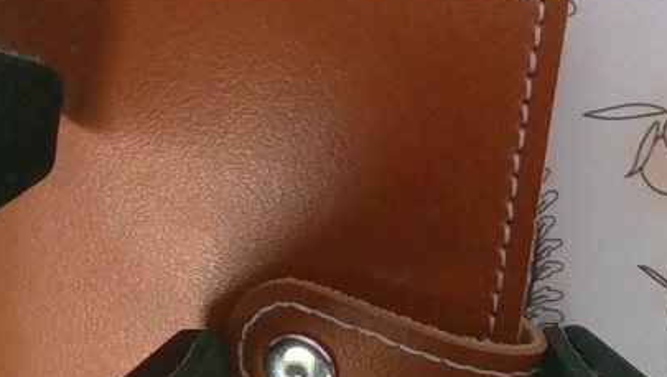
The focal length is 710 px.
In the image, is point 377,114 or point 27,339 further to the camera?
point 27,339

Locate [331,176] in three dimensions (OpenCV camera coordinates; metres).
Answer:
(0.000, -0.002, 0.086)

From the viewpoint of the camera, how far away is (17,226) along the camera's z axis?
0.10m

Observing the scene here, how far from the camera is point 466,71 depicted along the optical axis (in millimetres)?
79

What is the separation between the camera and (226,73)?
0.284 ft

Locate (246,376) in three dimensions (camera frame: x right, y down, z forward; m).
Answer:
(-0.011, 0.024, 0.094)

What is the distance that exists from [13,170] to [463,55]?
0.06 m

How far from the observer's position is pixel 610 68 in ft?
0.27

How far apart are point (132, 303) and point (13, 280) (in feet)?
0.07

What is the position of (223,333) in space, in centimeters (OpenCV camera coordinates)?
(-1.4, 1.9, 9.6)

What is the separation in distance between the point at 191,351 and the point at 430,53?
0.04 metres

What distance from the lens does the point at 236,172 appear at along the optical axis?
90 mm

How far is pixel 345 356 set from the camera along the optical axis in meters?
0.09

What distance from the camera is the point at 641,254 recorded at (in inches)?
3.52

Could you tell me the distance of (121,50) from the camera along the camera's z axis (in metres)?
0.09

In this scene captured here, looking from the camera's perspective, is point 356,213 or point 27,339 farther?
point 27,339

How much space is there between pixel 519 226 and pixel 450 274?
1.0 centimetres

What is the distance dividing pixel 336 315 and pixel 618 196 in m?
0.04

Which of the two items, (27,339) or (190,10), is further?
(27,339)

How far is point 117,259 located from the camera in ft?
0.33

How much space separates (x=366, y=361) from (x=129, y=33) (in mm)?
50
